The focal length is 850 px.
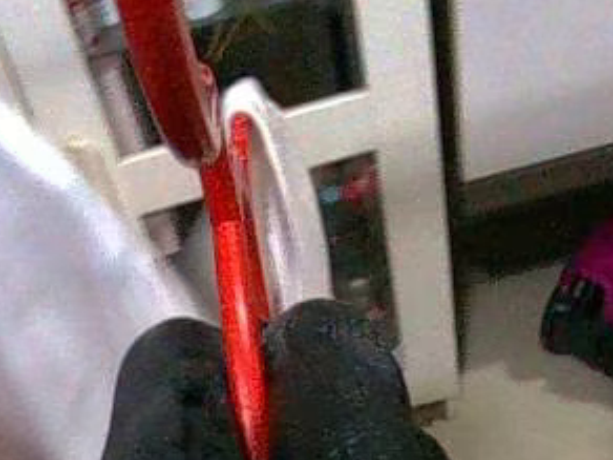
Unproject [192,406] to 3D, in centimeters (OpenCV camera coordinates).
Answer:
(-1.0, 1.5, 7.2)

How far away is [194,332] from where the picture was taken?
3.43 inches

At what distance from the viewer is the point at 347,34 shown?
2.628 ft

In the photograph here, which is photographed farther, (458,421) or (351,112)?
(458,421)

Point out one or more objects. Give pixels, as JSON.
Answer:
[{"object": "red hanger", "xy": [158, 32]}]

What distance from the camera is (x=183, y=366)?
0.079 meters

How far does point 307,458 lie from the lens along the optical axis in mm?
68

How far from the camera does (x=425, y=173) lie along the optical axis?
0.893 metres

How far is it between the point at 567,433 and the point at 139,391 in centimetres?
100.6

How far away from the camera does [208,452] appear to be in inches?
2.62

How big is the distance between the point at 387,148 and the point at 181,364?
794 mm

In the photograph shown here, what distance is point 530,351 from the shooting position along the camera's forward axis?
111.4 centimetres

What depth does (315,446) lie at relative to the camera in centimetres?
6.8

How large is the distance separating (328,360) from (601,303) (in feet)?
3.239

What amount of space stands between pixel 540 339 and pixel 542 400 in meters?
0.087

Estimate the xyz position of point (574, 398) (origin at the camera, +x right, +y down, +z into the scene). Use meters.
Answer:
(0.317, 0.202, 1.047)
